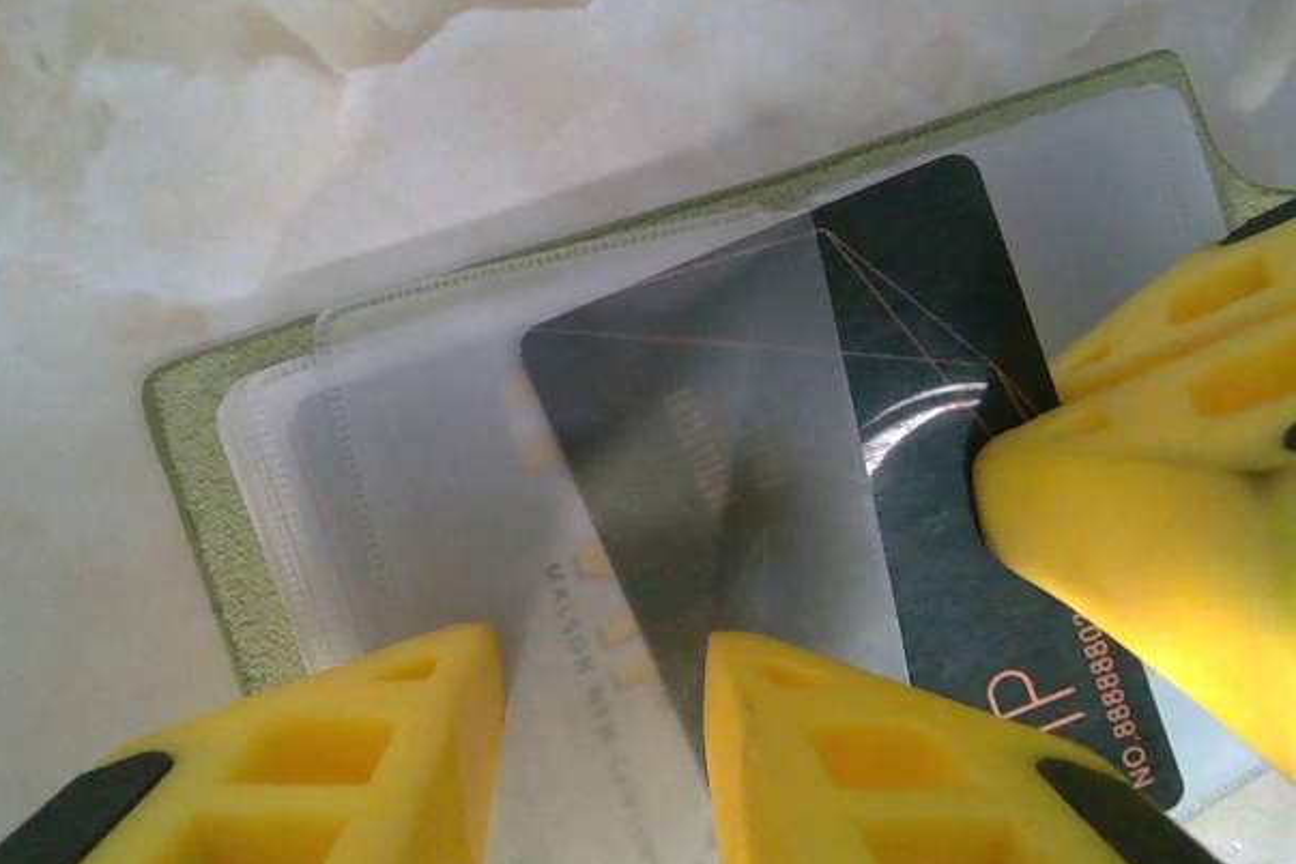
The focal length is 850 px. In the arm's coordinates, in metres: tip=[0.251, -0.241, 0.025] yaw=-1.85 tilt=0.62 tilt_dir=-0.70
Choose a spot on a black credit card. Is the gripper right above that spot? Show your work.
Black credit card: pixel (772, 473)
Where the gripper would land: (585, 659)
Offset right in the image ≈ 0.021 m
Offset up in the image ≈ 0.023 m
Image right, in the arm's axes = (cos(yaw), sin(yaw)) = (cos(-1.85), sin(-1.85)) = (-0.276, -0.961)
Image up, in the arm's axes = (-sin(yaw), cos(yaw)) = (0.961, -0.276)
Move = offset right × image right + offset up × image up = 0.021 × (-0.276, -0.961) + 0.023 × (0.961, -0.276) = (0.016, -0.027) m
Target = tip + move = (0.251, -0.241) + (0.016, -0.027) = (0.267, -0.268) m
Length of the move = √(0.016² + (-0.027)²) = 0.031 m
Lined up (within 0.02 m)? 0.031 ≥ 0.02, so no
